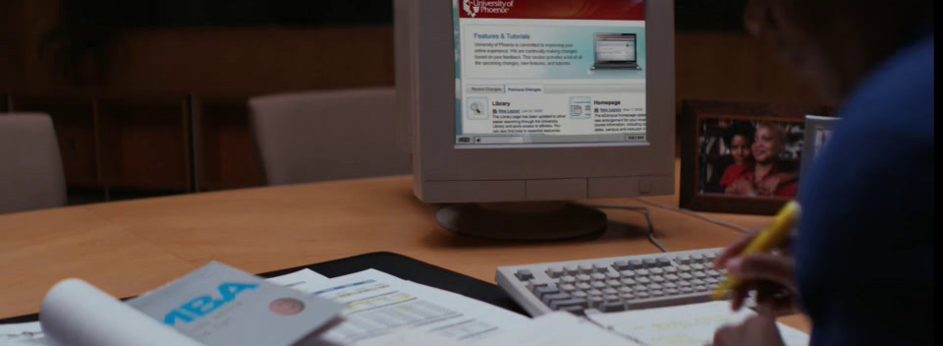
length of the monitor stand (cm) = 29
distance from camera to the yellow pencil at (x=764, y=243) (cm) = 136
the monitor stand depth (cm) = 218
